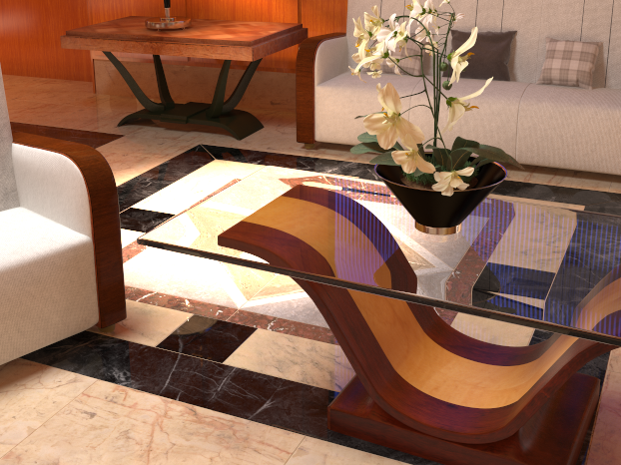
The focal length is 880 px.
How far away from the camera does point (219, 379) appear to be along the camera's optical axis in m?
2.61

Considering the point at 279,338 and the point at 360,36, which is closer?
the point at 360,36

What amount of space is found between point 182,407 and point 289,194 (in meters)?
0.68

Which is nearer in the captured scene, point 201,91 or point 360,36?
point 360,36

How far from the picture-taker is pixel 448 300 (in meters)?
1.97

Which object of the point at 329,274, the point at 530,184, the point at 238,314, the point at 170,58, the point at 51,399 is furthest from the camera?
the point at 170,58

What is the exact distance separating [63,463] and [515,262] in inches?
47.7

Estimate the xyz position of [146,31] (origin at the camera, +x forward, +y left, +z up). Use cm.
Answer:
(492, 94, 115)

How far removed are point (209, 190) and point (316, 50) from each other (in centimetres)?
101

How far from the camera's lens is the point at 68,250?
2.63m

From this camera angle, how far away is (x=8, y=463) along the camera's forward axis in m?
2.23

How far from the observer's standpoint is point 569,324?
187 centimetres

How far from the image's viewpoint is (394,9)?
475cm

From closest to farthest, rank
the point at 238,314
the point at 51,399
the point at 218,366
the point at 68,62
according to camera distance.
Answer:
the point at 51,399 → the point at 218,366 → the point at 238,314 → the point at 68,62

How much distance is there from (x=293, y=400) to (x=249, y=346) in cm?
33

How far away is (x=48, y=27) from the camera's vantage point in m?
6.53

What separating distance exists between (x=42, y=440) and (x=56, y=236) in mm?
622

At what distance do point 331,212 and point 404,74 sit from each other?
237 centimetres

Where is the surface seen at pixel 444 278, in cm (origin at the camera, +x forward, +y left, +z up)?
(208, -31, -10)

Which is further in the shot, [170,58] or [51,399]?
[170,58]

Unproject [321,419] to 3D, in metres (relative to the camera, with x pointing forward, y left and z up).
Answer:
(2.43, -0.03, -0.49)

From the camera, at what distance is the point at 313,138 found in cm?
473

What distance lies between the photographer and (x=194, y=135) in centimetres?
509
